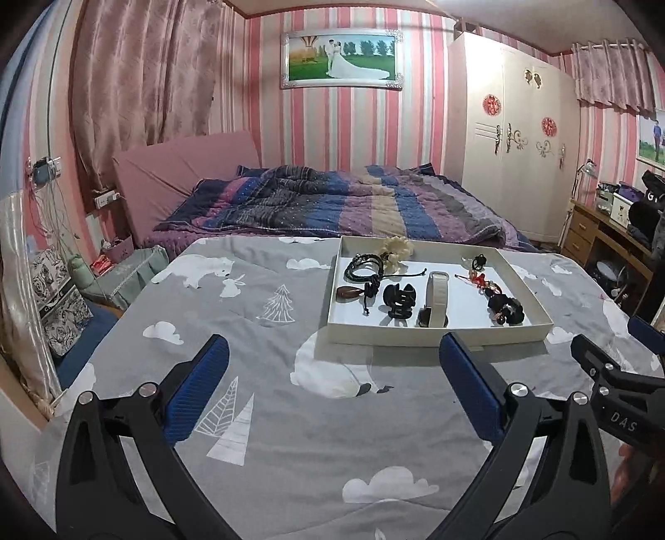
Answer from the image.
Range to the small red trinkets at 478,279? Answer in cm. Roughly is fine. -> 41 cm
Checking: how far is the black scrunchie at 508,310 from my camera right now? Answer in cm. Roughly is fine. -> 31 cm
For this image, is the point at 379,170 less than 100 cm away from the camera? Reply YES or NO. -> NO
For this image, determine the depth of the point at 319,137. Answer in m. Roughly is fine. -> 2.64 m
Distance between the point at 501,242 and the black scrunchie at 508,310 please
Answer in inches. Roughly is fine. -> 39 in
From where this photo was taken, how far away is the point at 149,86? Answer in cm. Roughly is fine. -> 102 cm
